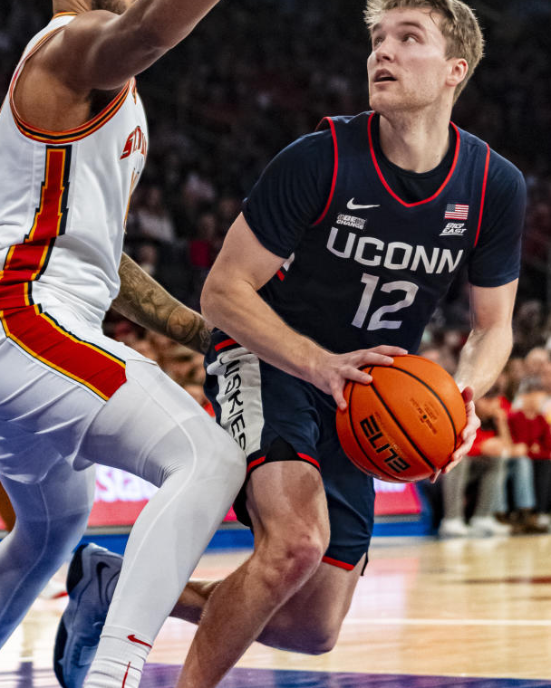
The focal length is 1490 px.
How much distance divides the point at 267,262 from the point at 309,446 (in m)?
0.52

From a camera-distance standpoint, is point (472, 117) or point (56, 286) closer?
point (56, 286)

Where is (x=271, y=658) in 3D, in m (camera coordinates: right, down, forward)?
(-0.02, 1.37, 6.52)

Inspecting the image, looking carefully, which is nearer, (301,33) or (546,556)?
(546,556)

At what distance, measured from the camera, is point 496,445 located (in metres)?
13.8

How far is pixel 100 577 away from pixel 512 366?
34.4 feet

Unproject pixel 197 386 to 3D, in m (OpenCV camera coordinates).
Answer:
(-0.67, 0.36, 12.67)

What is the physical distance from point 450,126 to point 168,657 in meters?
3.01

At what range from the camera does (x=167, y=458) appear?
12.2ft

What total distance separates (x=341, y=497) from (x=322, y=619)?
0.36 m

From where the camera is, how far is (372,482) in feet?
14.8

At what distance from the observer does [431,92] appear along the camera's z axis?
167 inches

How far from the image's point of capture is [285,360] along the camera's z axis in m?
3.96

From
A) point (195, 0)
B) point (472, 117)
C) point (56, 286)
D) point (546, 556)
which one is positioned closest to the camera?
point (195, 0)

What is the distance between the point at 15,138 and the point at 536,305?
1469 centimetres

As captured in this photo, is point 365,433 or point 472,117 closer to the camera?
point 365,433

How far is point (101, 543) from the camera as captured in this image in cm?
1150

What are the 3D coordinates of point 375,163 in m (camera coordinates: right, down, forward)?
(0.29, -0.52, 4.24)

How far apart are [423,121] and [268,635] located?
1.59m

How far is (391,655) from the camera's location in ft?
20.9

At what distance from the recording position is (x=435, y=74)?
4.26 m

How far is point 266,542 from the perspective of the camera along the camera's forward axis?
3.93 m

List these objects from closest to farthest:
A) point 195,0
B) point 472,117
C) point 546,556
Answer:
point 195,0
point 546,556
point 472,117
